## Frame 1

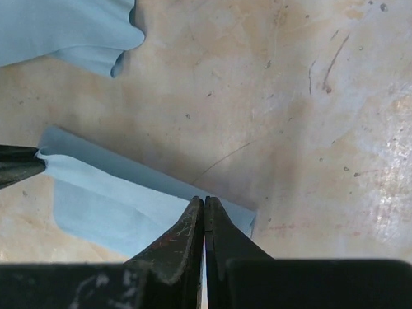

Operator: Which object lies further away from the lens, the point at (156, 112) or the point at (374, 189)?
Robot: the point at (156, 112)
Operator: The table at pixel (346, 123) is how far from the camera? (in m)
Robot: 0.15 meters
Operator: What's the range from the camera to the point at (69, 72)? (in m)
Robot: 0.20 meters
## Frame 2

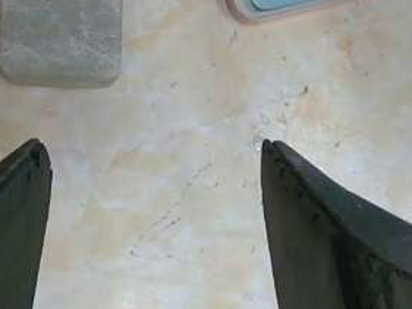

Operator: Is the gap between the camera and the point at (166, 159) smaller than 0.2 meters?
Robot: nope
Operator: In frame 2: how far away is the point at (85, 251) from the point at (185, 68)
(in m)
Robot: 0.12 meters
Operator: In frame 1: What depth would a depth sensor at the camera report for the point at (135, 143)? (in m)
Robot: 0.19 meters
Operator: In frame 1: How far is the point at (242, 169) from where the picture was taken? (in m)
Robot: 0.17 meters
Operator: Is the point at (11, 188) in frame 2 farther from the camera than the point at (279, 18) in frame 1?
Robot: nope
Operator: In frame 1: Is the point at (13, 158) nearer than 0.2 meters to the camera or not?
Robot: yep
